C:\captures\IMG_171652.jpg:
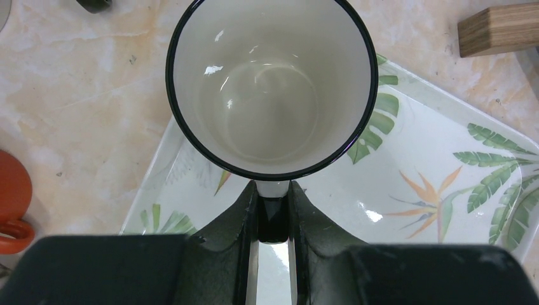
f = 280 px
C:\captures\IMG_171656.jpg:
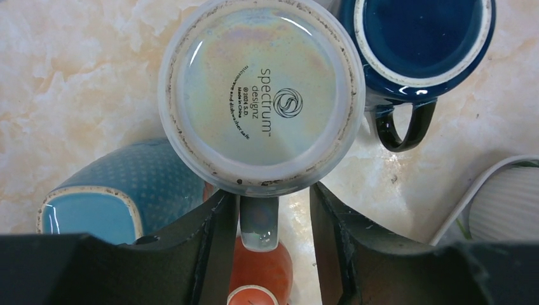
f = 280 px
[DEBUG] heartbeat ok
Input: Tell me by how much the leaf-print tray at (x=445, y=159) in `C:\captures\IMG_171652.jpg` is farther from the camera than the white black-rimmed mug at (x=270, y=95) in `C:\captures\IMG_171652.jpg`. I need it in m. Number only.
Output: 0.090
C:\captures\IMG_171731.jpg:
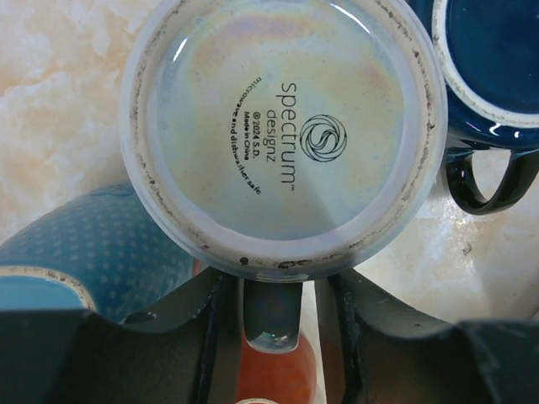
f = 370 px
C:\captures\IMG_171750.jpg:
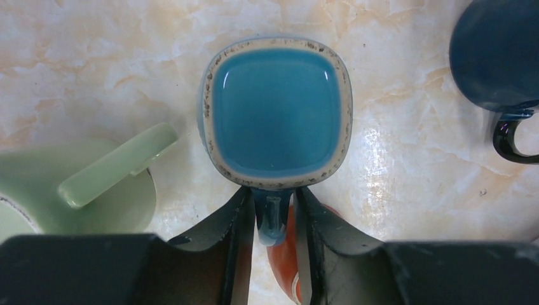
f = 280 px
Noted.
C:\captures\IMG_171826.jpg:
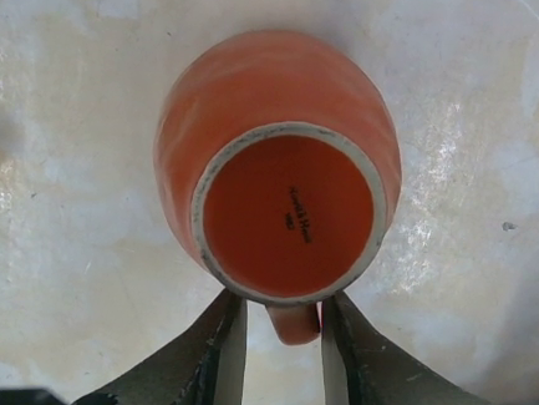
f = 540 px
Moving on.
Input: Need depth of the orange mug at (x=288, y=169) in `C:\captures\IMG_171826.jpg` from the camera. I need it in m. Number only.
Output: 0.108
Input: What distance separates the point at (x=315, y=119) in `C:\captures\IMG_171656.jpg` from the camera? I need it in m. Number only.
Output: 0.100
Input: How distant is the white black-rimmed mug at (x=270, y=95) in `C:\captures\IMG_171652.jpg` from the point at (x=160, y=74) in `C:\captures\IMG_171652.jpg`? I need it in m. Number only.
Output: 0.110
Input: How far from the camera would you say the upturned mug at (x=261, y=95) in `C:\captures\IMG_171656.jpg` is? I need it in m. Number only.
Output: 0.099
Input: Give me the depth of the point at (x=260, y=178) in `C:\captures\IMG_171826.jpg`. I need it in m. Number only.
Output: 0.108
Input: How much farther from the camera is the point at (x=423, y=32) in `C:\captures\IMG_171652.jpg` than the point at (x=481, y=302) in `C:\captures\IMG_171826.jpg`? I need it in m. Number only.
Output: 0.054
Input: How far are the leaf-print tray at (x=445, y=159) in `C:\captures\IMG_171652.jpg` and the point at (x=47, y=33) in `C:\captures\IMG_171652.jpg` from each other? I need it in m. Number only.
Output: 0.325
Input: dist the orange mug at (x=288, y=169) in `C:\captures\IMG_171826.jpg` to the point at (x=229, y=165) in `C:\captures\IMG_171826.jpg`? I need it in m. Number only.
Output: 0.012
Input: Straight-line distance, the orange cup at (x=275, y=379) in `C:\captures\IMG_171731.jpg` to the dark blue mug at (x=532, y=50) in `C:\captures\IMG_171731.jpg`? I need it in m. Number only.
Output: 0.176
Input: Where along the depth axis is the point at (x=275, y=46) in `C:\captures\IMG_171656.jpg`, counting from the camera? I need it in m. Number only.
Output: 0.097
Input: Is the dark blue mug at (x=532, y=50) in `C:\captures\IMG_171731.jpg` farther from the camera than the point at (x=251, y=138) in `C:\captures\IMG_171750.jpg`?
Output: Yep
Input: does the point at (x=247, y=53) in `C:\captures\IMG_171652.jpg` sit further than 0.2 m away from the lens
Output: Nope
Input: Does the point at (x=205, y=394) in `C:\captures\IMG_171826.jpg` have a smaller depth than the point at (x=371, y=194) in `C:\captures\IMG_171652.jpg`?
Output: Yep
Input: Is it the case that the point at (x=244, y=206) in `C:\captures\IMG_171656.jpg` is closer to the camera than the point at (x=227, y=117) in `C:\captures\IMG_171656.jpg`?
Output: Nope
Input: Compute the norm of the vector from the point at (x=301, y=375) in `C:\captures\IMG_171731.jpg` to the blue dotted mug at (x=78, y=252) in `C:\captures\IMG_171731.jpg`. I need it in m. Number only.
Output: 0.133
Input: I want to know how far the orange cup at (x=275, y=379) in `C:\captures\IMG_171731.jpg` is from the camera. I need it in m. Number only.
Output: 0.183
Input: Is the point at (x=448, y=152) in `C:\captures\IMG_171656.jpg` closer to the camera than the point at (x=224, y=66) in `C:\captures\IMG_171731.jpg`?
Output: Nope
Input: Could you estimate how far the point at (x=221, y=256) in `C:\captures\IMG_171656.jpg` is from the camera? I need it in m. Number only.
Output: 0.093
